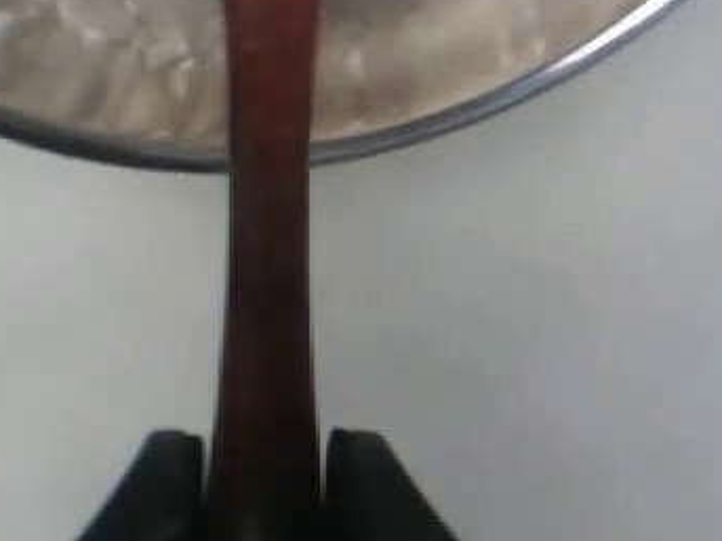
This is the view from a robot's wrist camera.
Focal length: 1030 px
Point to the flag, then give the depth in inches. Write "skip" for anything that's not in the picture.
skip

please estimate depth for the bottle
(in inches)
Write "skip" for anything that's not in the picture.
skip

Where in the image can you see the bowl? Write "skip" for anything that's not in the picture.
<26, 64>

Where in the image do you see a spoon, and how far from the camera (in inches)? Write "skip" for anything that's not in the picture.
<272, 190>, 3.8 in

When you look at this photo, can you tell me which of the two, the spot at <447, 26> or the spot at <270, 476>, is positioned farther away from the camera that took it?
The spot at <447, 26> is the more distant one.

